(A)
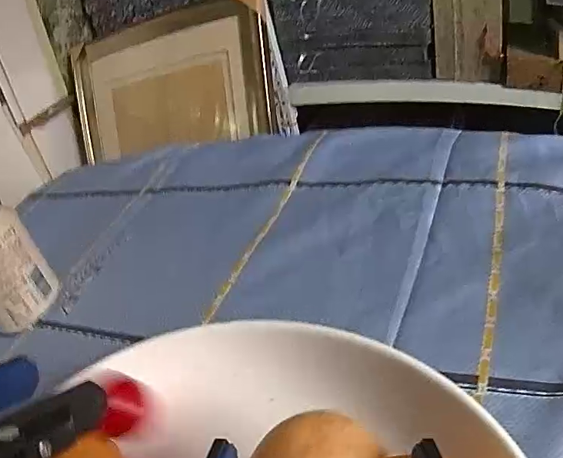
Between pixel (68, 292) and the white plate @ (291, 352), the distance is 8.9 inches.
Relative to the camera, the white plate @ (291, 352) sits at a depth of 7.7 inches.
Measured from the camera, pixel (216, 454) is 4.1 inches away.
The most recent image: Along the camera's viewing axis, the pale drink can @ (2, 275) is 11.5 inches out.
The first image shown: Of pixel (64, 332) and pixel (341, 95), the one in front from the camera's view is pixel (64, 332).
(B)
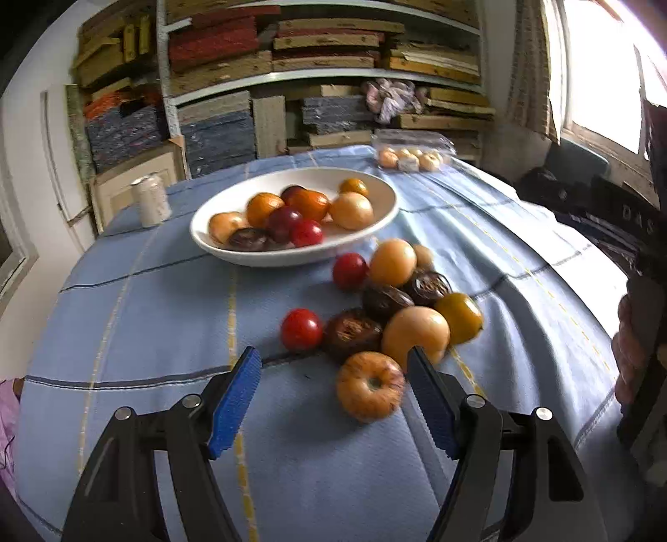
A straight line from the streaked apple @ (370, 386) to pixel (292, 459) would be 2.5 inches long.
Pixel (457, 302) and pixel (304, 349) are 4.3 inches apart.
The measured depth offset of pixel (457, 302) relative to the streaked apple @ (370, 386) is 1.3 inches.
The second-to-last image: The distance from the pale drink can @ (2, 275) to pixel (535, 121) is 42.6 inches.
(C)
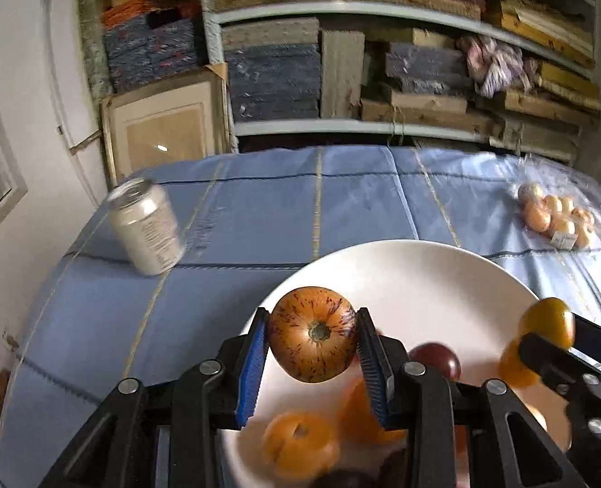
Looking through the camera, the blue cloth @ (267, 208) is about 13.3 inches away.
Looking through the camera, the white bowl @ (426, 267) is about 8.9 inches away.
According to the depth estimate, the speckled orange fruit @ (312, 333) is 4.1 inches from the camera.
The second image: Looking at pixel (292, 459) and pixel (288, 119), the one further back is pixel (288, 119).
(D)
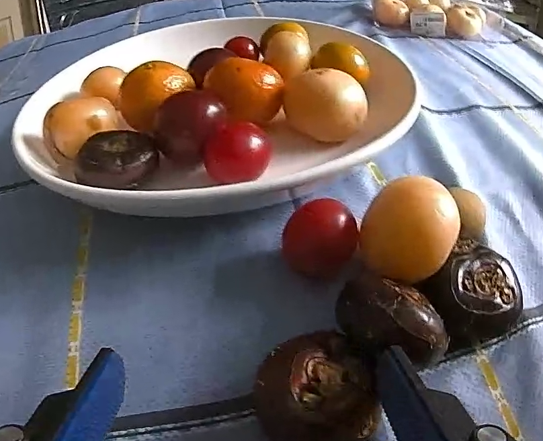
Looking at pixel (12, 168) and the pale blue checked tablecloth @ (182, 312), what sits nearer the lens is the pale blue checked tablecloth @ (182, 312).
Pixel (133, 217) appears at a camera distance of 8.0 inches.
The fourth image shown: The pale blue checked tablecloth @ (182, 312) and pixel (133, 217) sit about 2.6 inches from each other.
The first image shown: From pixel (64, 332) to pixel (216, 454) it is 9.5 inches.
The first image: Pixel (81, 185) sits 20.0 inches from the camera.
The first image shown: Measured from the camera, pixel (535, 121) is 38.6 inches away.
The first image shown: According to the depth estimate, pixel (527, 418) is 6.7 inches from the camera.
